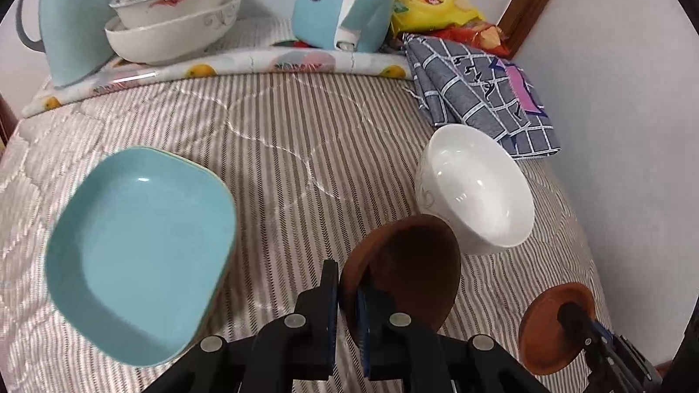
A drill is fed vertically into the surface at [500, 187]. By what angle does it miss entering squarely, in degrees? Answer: ~50°
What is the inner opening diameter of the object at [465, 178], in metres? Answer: ~0.116m
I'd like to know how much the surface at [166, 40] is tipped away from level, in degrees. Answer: ~76°
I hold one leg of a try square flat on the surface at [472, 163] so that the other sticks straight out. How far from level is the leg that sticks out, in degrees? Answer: ~47°
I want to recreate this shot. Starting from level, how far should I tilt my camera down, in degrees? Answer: ~56°
